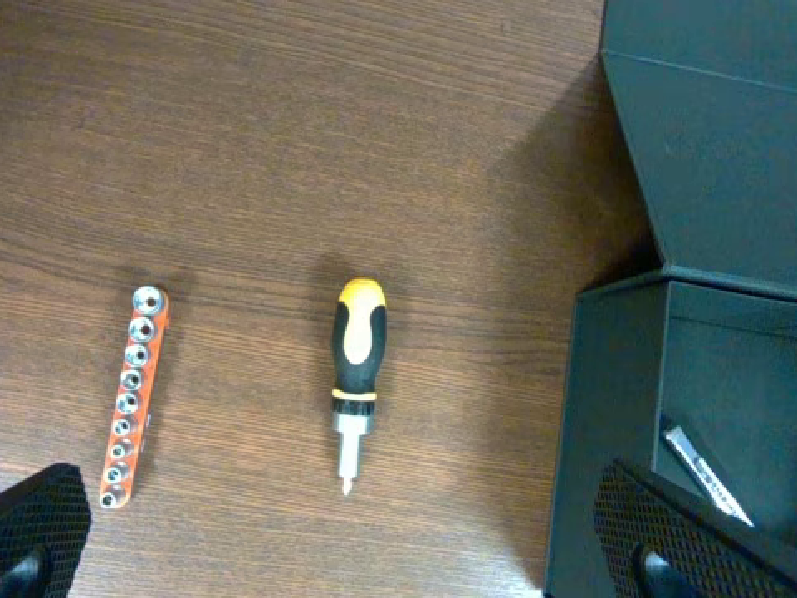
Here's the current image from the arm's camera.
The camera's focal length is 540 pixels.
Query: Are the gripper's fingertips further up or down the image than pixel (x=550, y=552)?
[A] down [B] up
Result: B
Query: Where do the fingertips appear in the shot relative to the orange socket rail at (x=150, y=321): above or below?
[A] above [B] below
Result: B
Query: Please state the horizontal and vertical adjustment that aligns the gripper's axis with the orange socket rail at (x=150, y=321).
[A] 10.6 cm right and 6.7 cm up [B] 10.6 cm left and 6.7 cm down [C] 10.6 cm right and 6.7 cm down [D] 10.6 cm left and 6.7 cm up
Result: B
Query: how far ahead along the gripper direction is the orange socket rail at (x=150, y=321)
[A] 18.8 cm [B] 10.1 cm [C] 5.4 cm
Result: A
